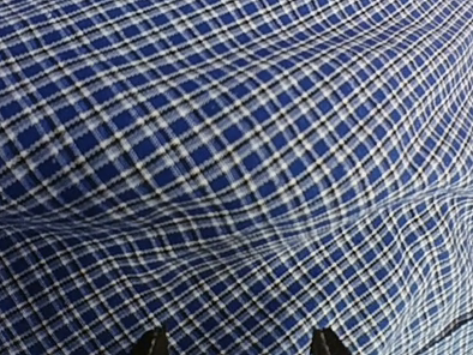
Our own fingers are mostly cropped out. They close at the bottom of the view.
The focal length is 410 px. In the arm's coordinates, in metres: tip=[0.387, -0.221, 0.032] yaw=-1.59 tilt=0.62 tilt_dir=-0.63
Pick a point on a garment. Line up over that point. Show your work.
Garment: pixel (237, 96)
Where the gripper would land: (228, 336)
Offset right in the image ≈ -0.002 m
Offset up in the image ≈ 0.062 m
Image right, in the arm's axes = (cos(yaw), sin(yaw)) = (cos(-1.59), sin(-1.59)) = (-0.019, -1.000)
Image up, in the arm's axes = (-sin(yaw), cos(yaw)) = (1.000, -0.019)
Move = offset right · image right + offset up · image up = -0.002 · (-0.019, -1.000) + 0.062 · (1.000, -0.019) = (0.062, 0.001) m
New position = tip + move = (0.387, -0.221) + (0.062, 0.001) = (0.449, -0.220) m
Distance to move = √(0.062² + 0.001²) = 0.062 m
Lined up before the move (within 0.02 m)? 0.062 ≥ 0.02, so no
